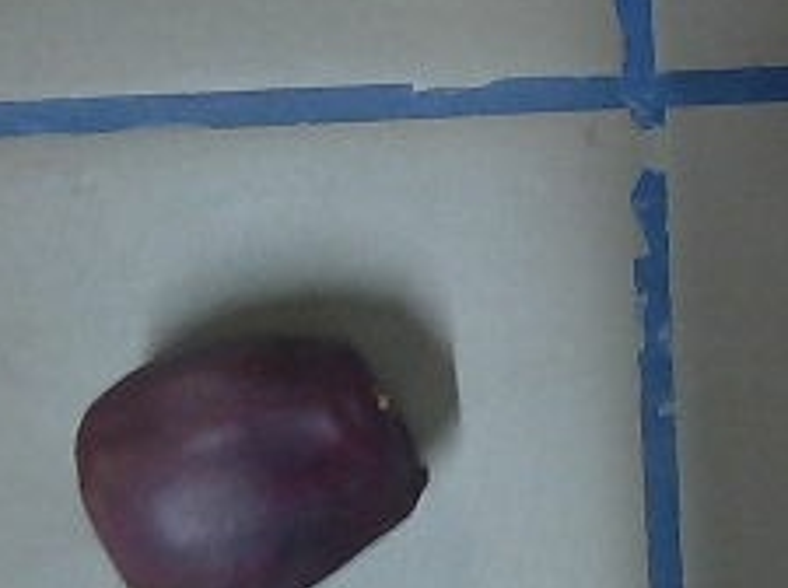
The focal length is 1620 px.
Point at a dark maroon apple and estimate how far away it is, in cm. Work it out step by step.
Pixel: (243, 467)
Endpoints: (103, 537), (385, 396)
Apparent span = sqrt((385 - 103)^2 + (537 - 396)^2) = 315 px
Actual span ≈ 7.8 cm
Depth = focal length * actual span / apparent span = 1620 * 7.8 / 315 = 40.1 cm
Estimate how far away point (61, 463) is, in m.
0.457
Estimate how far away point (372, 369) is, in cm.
44.7
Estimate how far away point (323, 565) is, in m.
0.412
